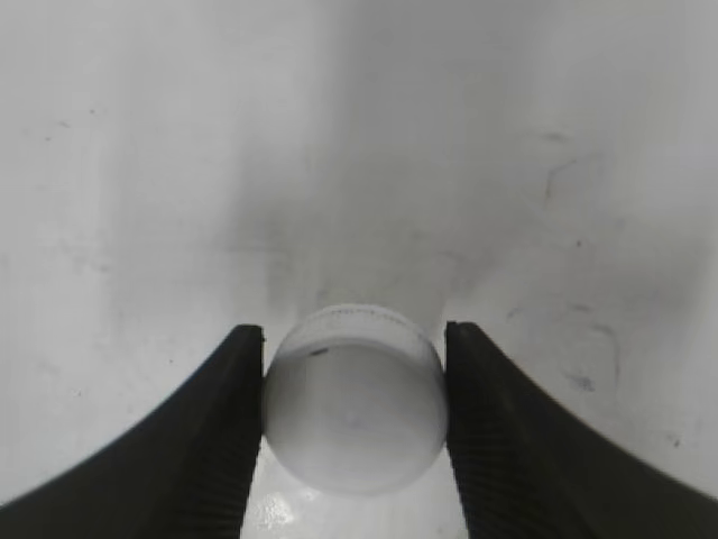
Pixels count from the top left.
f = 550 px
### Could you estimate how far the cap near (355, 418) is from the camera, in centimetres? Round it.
11

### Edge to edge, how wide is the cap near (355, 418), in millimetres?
36

